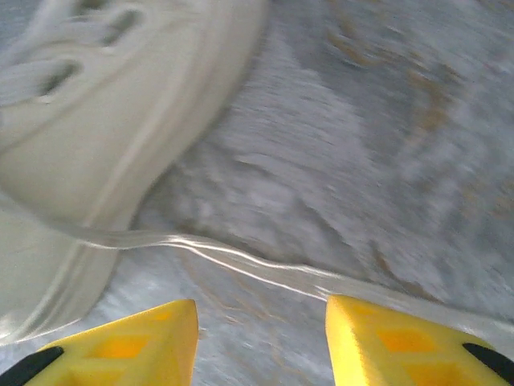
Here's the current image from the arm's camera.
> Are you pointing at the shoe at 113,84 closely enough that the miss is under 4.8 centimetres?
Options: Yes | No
No
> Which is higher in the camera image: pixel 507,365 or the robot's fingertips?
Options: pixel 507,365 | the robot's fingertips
the robot's fingertips
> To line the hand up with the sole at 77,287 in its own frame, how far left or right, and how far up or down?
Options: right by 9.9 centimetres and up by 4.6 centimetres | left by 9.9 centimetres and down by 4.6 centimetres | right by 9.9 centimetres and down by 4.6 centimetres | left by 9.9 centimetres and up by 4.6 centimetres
left by 9.9 centimetres and down by 4.6 centimetres
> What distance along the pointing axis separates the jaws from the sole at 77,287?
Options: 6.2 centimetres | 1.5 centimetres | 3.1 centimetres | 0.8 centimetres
6.2 centimetres
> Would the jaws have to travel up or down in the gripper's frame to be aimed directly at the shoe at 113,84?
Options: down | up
up
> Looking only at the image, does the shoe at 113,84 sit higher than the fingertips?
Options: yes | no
yes
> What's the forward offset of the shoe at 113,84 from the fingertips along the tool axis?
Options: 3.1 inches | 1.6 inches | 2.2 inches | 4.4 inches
2.2 inches
